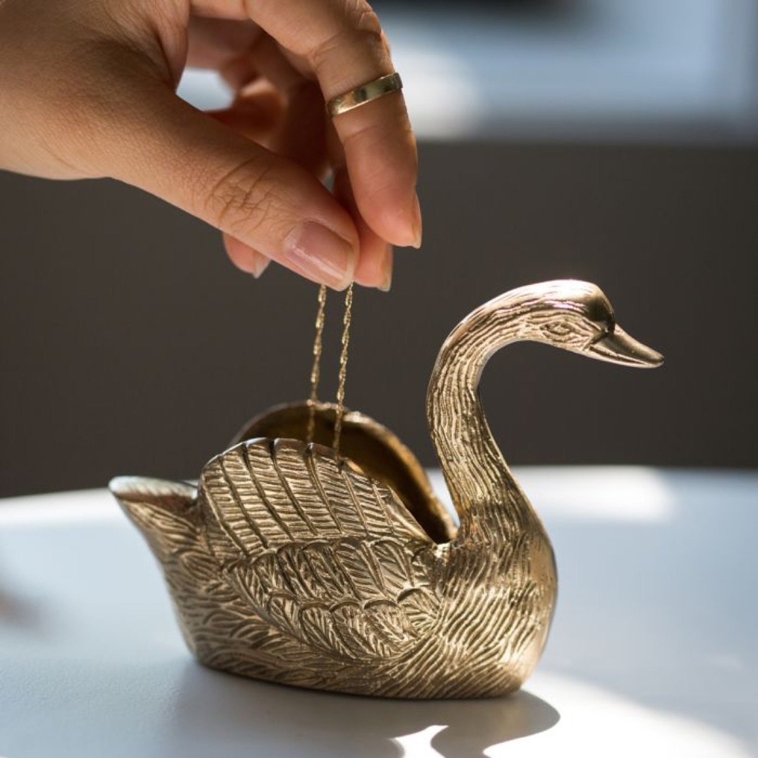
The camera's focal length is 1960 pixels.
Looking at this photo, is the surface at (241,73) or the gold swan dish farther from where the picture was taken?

the surface at (241,73)

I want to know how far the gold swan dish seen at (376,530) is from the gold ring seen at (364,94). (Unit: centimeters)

10.3 centimeters

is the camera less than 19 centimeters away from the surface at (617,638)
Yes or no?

no

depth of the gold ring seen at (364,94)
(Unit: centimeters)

46.0 centimeters

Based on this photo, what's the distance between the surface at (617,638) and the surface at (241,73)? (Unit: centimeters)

20.2 centimeters

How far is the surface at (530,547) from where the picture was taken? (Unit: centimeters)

44.3 centimeters

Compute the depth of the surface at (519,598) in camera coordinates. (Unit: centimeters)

44.2 centimeters

